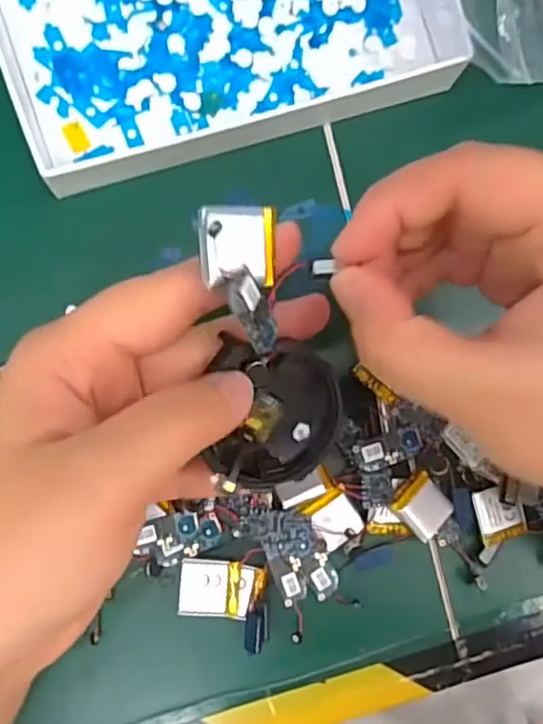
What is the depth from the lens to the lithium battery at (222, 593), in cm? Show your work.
Edge pixels: (178, 588), (264, 587)
Physical size parallel to the image plane ≈ 3.3 cm
Size in pixels = √((264 − 178)² + (588 − 587)²) = 86 px
Focal length ≈ 630 px
Distance from the camera = focal length × physical size ÷ size in pixels = 630 × 3.3 ÷ 86 = 24.2 cm
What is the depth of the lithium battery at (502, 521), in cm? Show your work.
Edge pixels: (487, 488), (500, 545)
Physical size parallel to the image plane ≈ 2.4 cm
Size in pixels = √((500 − 487)² + (545 − 488)²) = 58 px
Distance from the camera = focal length × physical size ÷ size in pixels = 630 × 2.4 ÷ 58 = 26.1 cm
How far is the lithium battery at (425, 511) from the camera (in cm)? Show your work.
Edge pixels: (399, 488), (438, 535)
Physical size parallel to the image plane ≈ 2.5 cm
Size in pixels = √((438 − 399)² + (535 − 488)²) = 61 px
Distance from the camera = focal length × physical size ÷ size in pixels = 630 × 2.5 ÷ 61 = 25.8 cm
